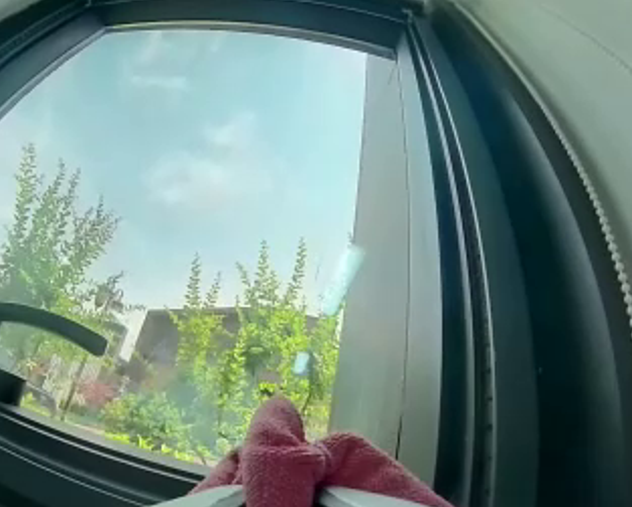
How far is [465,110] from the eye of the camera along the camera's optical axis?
286 millimetres

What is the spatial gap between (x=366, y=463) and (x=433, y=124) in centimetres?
31.8

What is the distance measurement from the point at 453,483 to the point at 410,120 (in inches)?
14.70

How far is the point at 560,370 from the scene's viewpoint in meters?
0.127

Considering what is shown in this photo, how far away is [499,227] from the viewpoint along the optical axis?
192 mm

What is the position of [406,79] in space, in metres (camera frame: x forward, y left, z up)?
(0.433, -0.131, 0.254)

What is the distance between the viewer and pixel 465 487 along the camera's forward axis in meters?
0.114

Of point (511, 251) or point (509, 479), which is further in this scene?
point (511, 251)

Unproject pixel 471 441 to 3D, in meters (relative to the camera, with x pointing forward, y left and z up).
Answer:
(0.127, -0.082, -0.090)

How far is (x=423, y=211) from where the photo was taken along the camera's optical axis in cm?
26.7

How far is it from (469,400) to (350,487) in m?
0.092

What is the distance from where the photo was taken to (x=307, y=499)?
0.236 feet

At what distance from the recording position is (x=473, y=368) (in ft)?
0.493

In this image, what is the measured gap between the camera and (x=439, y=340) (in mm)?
178

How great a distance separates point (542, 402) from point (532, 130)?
20.3cm

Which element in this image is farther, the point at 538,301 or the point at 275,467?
the point at 538,301

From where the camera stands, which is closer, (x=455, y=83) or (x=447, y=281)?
(x=447, y=281)

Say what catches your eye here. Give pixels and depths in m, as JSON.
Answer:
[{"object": "cloth", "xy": [279, 503], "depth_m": 0.069}]
